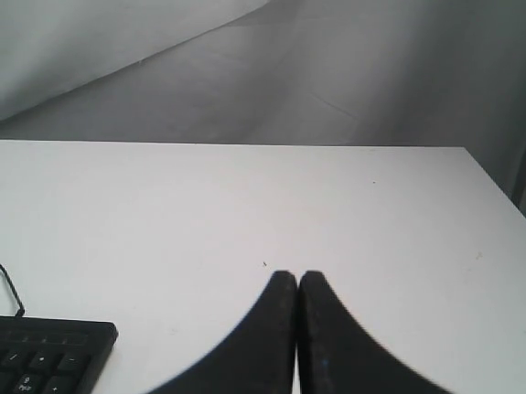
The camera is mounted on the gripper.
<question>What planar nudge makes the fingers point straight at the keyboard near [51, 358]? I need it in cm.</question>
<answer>Left: 16.2 centimetres, down: 13.3 centimetres.</answer>
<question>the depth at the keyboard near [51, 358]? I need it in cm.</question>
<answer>Approx. 30.7 centimetres.</answer>
